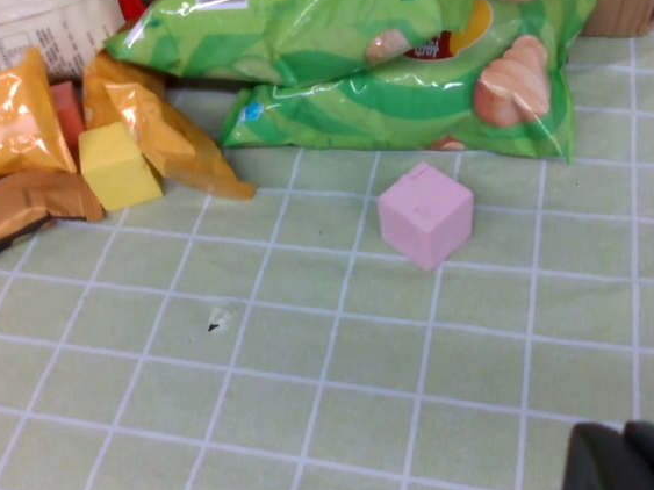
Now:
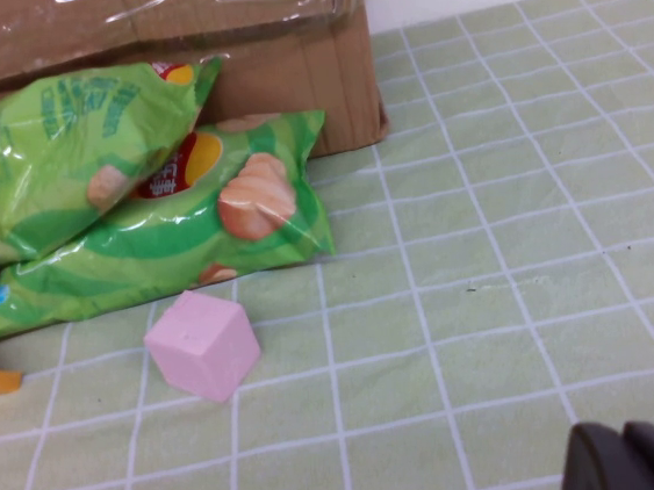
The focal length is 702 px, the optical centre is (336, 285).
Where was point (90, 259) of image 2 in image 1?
[341, 102]
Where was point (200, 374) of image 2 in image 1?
[419, 244]
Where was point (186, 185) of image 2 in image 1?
[449, 53]
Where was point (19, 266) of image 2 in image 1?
[275, 89]
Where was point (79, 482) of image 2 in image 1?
[297, 301]
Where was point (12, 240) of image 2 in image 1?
[279, 67]
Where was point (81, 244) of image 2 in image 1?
[336, 85]
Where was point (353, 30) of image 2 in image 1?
out of view
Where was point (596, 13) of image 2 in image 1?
out of view
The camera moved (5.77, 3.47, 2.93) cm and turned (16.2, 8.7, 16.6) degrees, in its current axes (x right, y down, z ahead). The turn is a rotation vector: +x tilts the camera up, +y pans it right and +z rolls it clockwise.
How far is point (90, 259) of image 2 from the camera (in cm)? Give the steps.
Same point in image 1: (341, 102)
Lens distortion: small
Corrected for the turn = (341, 102) rotated by (-16.2, -8.7, -16.6) degrees = (213, 322)
Disparity in x = 213 - 90 = 123 px
Pixels from centre = 213 - 336 = -123 px
Depth = (focal length * move right - pixels from centre * move ahead) / disparity = (702 * 5.77 - (-123) * 2.93) / 123 = (4050.54 - (-360.39)) / 123 = 4410.93 / 123 = 35.9 cm
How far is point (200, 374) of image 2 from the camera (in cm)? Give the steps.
Same point in image 1: (419, 244)
Lens distortion: small
Corrected for the turn = (419, 244) rotated by (-16.2, -8.7, -16.6) degrees = (327, 435)
Disparity in x = 327 - 200 = 127 px
Pixels from centre = 327 - 336 = -9 px
Depth = (focal length * move right - pixels from centre * move ahead) / disparity = (702 * 5.77 - (-9) * 2.93) / 127 = (4050.54 - (-26.37)) / 127 = 4076.91 / 127 = 32.1 cm
